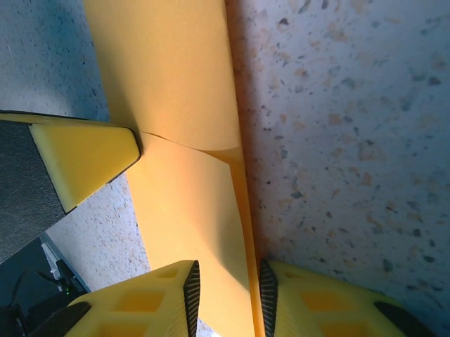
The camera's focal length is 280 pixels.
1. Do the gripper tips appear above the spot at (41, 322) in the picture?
Yes.
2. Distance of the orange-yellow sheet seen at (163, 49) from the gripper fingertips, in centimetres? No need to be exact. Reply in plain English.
The distance separating the orange-yellow sheet seen at (163, 49) from the fingertips is 8 centimetres.
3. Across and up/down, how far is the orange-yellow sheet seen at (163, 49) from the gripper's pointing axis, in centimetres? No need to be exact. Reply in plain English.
To line the gripper up with the orange-yellow sheet seen at (163, 49) in its own frame, it should move 2 centimetres to the left and 7 centimetres up.
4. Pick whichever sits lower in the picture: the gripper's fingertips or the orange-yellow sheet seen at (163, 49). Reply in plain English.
In the picture, the gripper's fingertips appear lower than the orange-yellow sheet seen at (163, 49).
